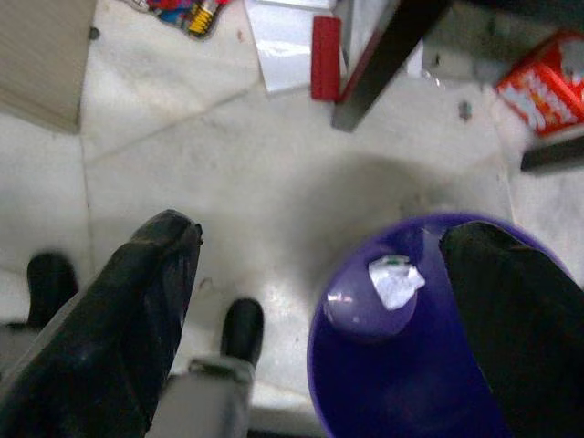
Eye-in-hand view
### Relative to the camera, is the spot at (20, 51) nearer than the spot at (36, 156)?
Yes.

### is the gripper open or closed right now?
The gripper is open, with its two fingers spread wide apart.

### distance from camera to the spot at (179, 284), in cm?
8.3

### Identify whichever of the spot at (116, 288) and the floor seen at (227, 182) lies farther from the camera.
floor seen at (227, 182)

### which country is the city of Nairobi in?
Kenya

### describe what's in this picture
A blurry downward view of a pale marble-look floor with a round blue-purple container holding a white scrap, dark gripper fingers at the edges, dark shoe-like tips at lower left, and red and colorful packaging along the top.

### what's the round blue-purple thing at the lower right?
A bin or bucket

### Say the depth of the spot at (45, 243). (in cm)
62.8

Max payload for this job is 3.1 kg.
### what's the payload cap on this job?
3.1 kg

